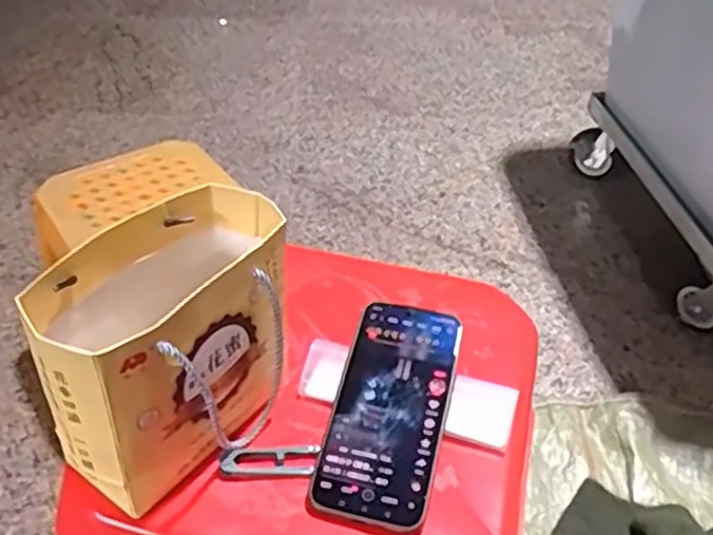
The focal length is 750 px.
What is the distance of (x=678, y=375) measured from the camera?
119.9 centimetres

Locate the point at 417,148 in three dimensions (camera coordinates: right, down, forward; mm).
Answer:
(131, -259, 1637)

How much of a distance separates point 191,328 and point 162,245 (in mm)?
90

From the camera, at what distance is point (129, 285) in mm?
474

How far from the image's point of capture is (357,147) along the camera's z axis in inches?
64.03

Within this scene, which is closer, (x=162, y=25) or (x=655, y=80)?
(x=655, y=80)

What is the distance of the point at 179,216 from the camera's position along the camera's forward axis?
0.478 m

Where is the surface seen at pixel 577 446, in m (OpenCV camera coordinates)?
(0.315, 0.256, 1.079)

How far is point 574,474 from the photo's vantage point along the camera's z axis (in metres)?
1.047

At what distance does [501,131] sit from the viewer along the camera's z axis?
5.545ft

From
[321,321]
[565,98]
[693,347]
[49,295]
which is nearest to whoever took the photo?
[49,295]

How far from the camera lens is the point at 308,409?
0.540 m

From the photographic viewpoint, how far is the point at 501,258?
139.0cm

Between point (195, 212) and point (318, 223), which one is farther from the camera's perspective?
point (318, 223)

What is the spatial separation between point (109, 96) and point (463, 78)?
852 mm

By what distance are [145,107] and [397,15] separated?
2.564ft

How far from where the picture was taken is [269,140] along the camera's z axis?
1623 millimetres

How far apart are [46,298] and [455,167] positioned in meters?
1.257

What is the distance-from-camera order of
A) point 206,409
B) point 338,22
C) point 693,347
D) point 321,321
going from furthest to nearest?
1. point 338,22
2. point 693,347
3. point 321,321
4. point 206,409

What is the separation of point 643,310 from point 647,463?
12.93 inches

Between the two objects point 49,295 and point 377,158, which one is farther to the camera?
point 377,158

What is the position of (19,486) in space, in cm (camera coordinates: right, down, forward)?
(-45.6, 29.7, 100.0)

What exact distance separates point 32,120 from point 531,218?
3.657 feet
